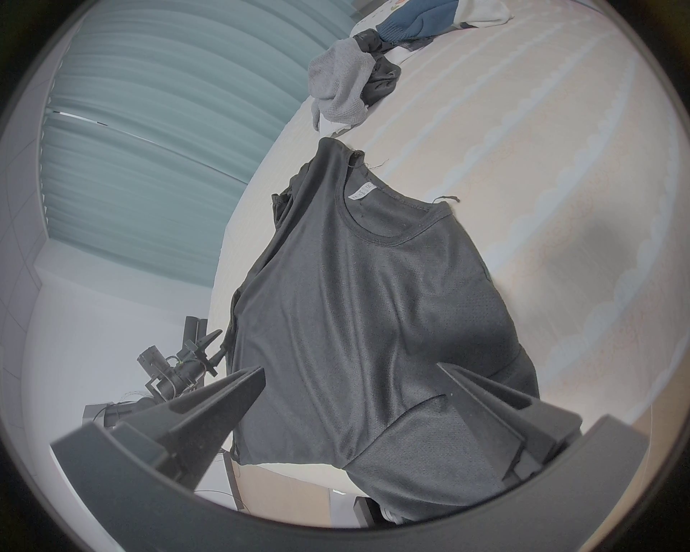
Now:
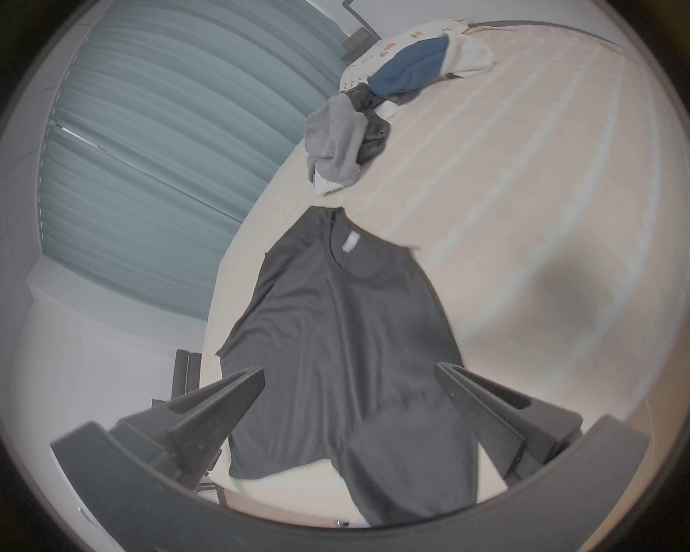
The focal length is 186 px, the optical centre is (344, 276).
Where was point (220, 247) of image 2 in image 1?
[226, 212]
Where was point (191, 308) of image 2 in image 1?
[199, 275]
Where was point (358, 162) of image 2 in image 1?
[365, 101]
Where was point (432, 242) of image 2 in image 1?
[446, 165]
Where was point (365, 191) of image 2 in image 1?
[372, 128]
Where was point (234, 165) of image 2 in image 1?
[238, 126]
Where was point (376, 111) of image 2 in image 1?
[386, 56]
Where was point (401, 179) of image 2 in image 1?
[412, 111]
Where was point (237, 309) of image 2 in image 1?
[239, 267]
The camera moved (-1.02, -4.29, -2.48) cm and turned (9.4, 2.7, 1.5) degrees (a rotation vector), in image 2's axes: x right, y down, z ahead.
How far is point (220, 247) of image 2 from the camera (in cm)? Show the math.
Match in image 1: (226, 212)
Lens distortion: too large to triangulate
Depth ≈ 154.7 cm
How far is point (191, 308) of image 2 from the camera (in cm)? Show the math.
Match in image 1: (199, 275)
Lens distortion: too large to triangulate
Depth ≈ 192.3 cm
